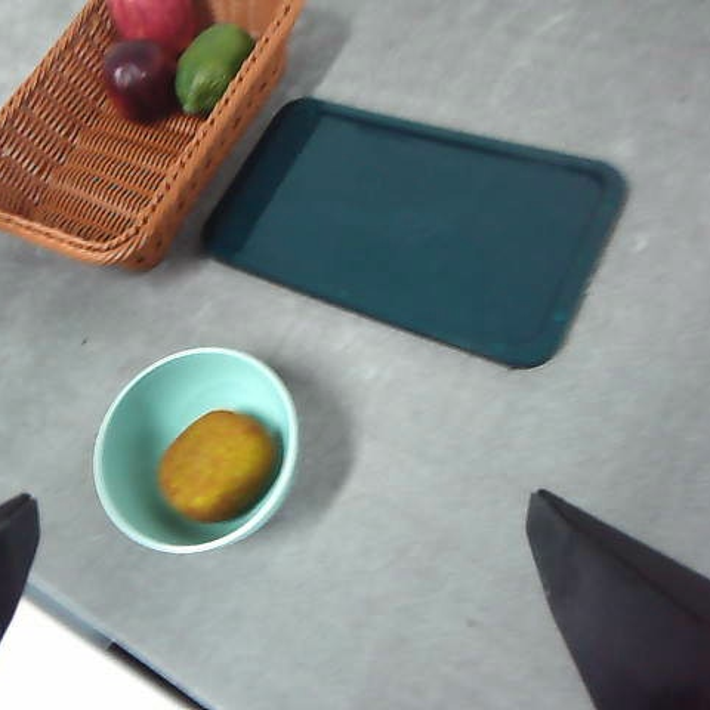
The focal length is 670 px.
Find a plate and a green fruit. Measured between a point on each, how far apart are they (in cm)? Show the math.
Plate: pixel (419, 221), depth ≈ 46.5 cm
Green fruit: pixel (215, 62), depth ≈ 50.6 cm
Difference across the image ≈ 19.4 cm
Depth difference = 50.6 − 46.5 = 4.1 cm
Distance = √(difference across the image² + depth difference²) = √(19.4² + 4.1²) = 19.8 cm
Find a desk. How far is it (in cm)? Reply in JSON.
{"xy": [463, 488], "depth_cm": 38.3}
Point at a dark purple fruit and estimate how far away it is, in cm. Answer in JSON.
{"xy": [136, 76], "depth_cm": 51.7}
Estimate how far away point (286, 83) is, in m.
0.56
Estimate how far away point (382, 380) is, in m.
0.42
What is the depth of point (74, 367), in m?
0.49
